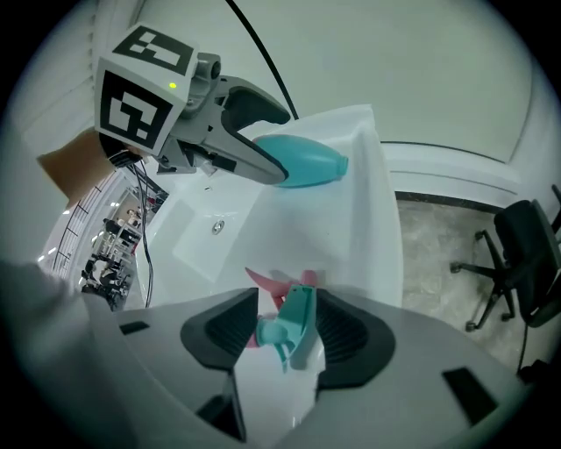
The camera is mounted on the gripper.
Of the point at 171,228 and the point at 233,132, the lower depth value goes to the point at 233,132.
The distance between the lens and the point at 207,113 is 9.2 centimeters.
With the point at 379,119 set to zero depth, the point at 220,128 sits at -52.8 centimeters.
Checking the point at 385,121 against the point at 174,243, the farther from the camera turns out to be the point at 385,121.
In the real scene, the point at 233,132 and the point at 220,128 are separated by 1.4 centimeters, point to point.
